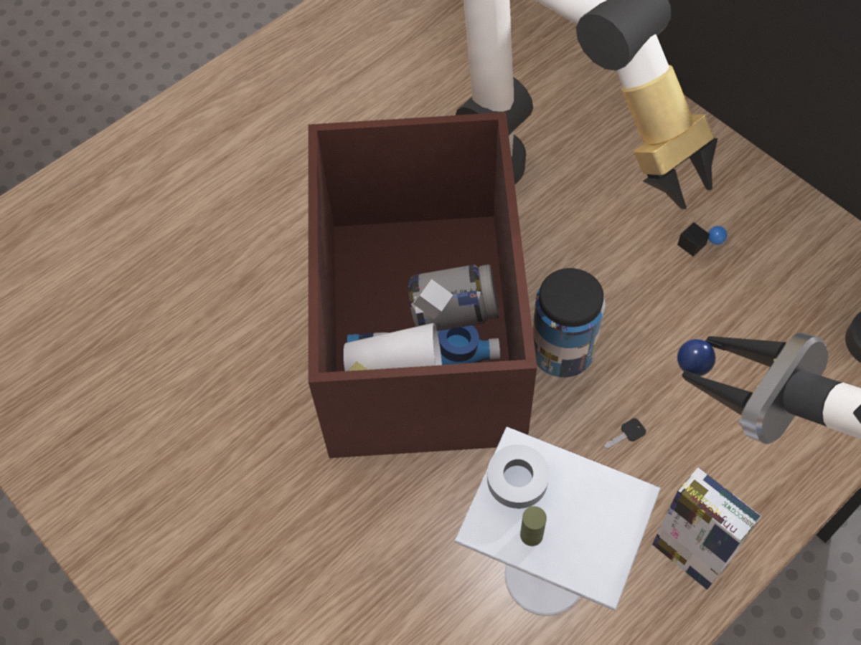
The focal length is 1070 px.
Prompt: Depth reading at the cylinder located at [533, 526] in metres?
Response: approximately 1.07 metres

Prompt: Find the distance between the jar located at [464, 299] and the camera. Report lengths in metres.
Response: approximately 1.34 metres

Prompt: Which one is closer up, the box located at [704, 527] or the spot at pixel [762, 319]?
Response: the box located at [704, 527]

Prompt: What's the distance to the spot at pixel [292, 471] from the camera position in metres?
Response: approximately 1.40 metres

Prompt: What is the distance between the box located at [704, 527] and the cylinder located at [533, 526], measured point to point in metres?
Response: approximately 0.24 metres

Prompt: Find the real distance, not the image one, between the jar located at [464, 299] and the spot at pixel [360, 247]. Report lengths in metres.
Response: approximately 0.28 metres

Prompt: What depth does the camera see the spot at pixel [509, 340] at in metres?
Response: approximately 1.45 metres

